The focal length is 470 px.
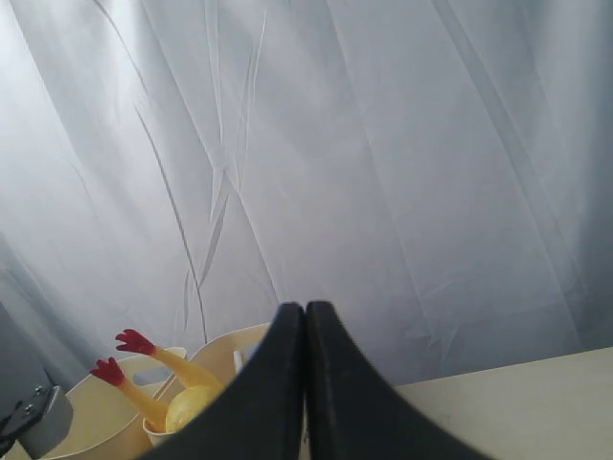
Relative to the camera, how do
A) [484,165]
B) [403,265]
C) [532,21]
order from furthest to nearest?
1. [403,265]
2. [484,165]
3. [532,21]

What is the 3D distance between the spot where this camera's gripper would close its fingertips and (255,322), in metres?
0.802

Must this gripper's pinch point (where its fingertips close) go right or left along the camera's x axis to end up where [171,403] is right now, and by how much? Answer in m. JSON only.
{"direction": "left", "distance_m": 0.154}

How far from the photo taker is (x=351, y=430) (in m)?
0.065

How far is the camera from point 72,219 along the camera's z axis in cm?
91.9

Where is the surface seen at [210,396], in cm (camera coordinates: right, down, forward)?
(-10.8, 21.3, 54.3)

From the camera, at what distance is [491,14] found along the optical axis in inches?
26.79

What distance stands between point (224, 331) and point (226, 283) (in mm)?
101

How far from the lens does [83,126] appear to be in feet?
2.825

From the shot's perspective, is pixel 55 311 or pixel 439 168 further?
pixel 55 311

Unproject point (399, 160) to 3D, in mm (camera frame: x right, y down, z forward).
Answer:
(153, -80, 760)

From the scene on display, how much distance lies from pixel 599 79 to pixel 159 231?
2.465ft

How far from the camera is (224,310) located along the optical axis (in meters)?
0.902

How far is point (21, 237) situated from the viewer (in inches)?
37.69

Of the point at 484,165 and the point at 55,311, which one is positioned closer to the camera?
the point at 484,165

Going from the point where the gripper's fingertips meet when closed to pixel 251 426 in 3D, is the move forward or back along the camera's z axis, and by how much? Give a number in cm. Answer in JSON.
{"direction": "back", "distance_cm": 5.4}

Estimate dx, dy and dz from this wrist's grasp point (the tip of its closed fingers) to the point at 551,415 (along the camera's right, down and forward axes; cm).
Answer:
(29.2, 21.1, 44.4)

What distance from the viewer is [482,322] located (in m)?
0.800

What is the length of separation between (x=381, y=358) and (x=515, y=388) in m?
0.267

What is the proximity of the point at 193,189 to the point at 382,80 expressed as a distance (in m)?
0.375

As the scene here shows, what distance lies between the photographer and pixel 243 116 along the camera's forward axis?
0.794 m

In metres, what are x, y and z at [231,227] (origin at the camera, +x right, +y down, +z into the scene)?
(-0.133, 0.032, 0.853)

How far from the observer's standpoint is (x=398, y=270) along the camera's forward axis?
2.650 feet

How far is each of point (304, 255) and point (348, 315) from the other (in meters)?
0.136

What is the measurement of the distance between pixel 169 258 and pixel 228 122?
286 millimetres

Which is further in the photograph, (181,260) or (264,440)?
(181,260)

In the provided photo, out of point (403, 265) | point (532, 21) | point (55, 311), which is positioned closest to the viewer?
point (532, 21)
